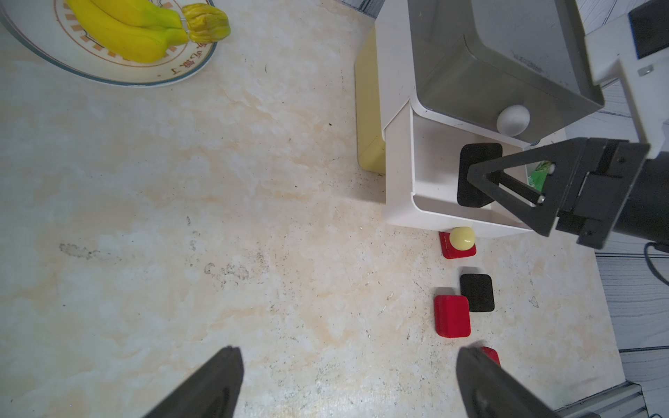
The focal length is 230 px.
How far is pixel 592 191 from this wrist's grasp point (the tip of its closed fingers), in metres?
0.180

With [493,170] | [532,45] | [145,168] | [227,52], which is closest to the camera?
[493,170]

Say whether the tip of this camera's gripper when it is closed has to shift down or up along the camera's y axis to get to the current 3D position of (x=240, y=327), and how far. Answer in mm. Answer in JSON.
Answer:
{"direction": "down", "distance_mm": 61}

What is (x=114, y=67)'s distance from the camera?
0.846 feet

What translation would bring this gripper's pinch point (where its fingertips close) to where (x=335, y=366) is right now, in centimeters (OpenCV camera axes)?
(-1.0, 12.0, 20.0)

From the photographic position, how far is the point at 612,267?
58.8 cm

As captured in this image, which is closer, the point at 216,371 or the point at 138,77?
the point at 216,371

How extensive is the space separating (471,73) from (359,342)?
307 millimetres

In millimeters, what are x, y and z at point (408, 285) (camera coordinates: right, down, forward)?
(102, 93, 363)

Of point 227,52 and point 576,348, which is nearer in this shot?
point 227,52

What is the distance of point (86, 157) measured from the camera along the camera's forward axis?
0.790 feet

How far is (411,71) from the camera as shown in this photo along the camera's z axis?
0.265 metres

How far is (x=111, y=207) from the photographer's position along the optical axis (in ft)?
0.791

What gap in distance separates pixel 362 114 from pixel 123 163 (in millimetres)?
311

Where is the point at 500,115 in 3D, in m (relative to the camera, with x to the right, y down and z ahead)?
(0.164, -0.104, 0.244)

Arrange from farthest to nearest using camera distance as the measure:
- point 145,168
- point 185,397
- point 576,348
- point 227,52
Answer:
point 576,348, point 227,52, point 145,168, point 185,397

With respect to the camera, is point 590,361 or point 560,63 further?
point 590,361

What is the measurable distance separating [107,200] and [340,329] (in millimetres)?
292

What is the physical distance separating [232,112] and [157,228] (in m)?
0.163

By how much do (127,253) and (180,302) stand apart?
7.0 cm

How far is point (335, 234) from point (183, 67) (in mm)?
269

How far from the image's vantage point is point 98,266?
0.228 meters

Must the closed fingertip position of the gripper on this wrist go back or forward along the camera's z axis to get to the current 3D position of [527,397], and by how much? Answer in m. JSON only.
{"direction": "back", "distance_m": 0.029}

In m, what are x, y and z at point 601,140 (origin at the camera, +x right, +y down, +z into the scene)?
(0.157, -0.047, 0.141)

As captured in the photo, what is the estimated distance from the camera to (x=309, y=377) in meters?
0.282

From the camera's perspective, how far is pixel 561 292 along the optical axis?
51.4 cm

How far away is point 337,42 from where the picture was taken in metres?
0.408
